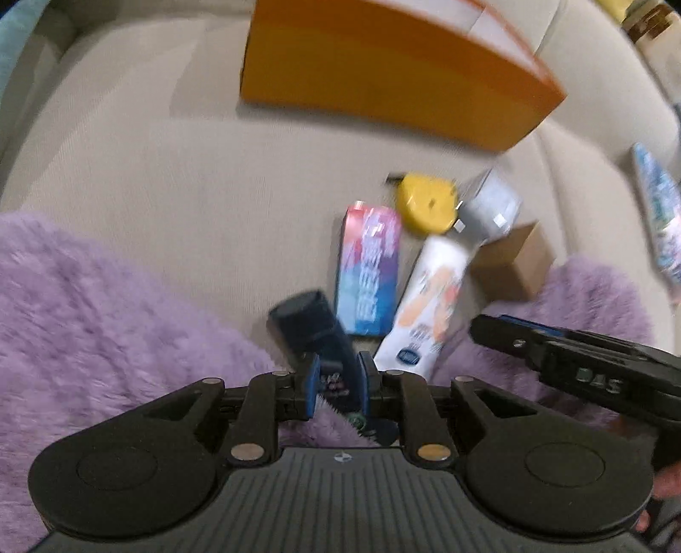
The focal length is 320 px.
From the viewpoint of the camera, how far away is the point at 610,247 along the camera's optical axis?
0.399 metres

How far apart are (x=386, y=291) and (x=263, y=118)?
0.572 ft

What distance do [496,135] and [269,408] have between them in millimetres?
317

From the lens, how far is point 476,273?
25.2cm

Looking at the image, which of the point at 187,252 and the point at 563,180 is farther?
the point at 563,180

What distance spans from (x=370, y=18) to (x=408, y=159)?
14.2 centimetres

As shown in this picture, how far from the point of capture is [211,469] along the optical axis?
52 mm

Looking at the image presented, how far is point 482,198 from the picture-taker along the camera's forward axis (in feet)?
0.774

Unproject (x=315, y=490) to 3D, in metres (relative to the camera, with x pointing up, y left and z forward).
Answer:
(-0.038, 0.005, 0.050)

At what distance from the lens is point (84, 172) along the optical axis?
0.591 feet

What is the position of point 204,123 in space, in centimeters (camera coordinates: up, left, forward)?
(13.1, 11.2, 22.0)

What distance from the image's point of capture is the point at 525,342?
176 mm

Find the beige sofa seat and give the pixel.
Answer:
[149, 169]

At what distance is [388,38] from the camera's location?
0.168 meters

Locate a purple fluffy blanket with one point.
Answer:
[106,306]

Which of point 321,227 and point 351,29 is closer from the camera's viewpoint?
point 351,29

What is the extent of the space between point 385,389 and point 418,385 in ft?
0.045

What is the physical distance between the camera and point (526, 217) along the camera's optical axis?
321mm

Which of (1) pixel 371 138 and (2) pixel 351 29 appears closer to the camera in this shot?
(2) pixel 351 29
